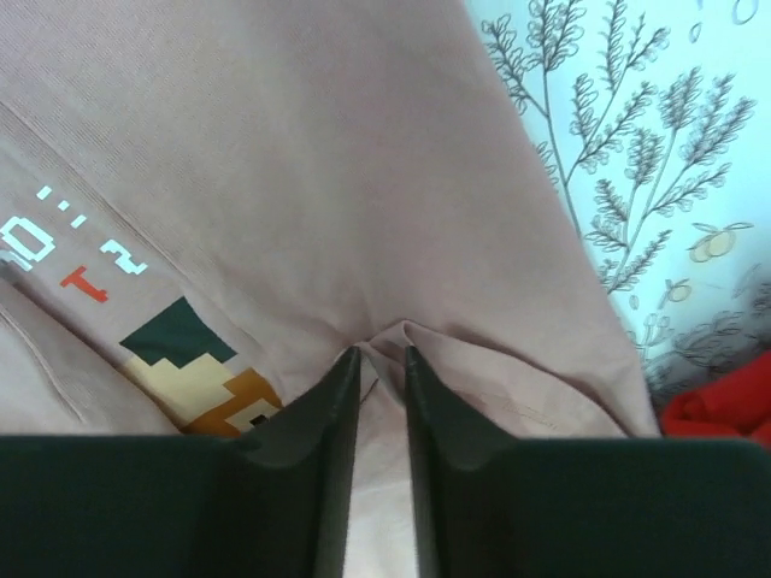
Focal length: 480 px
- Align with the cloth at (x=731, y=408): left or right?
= right
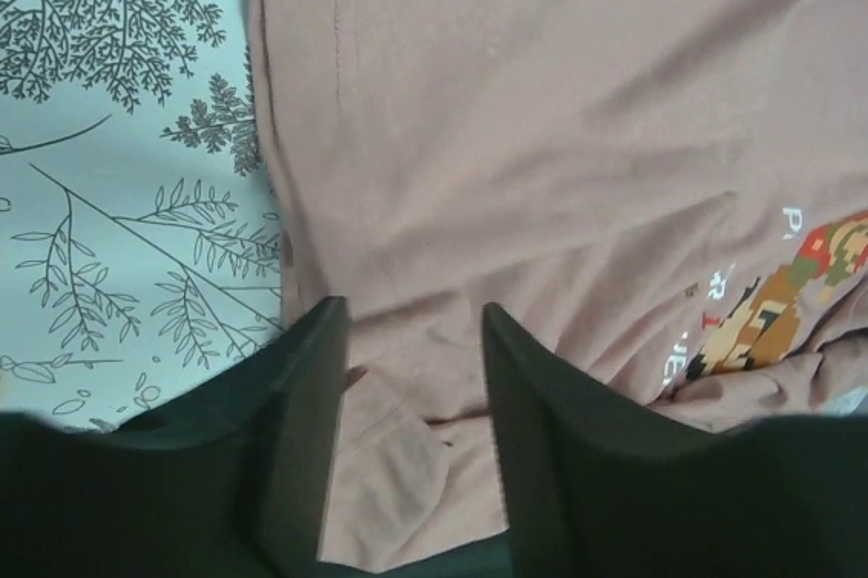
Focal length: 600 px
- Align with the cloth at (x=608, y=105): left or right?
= right
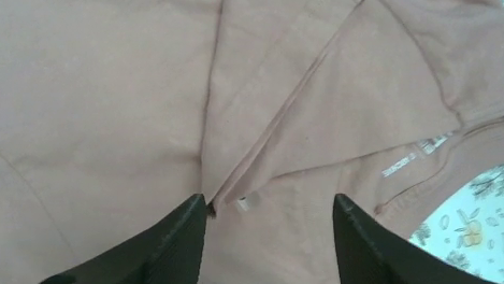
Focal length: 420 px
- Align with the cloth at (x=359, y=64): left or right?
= right
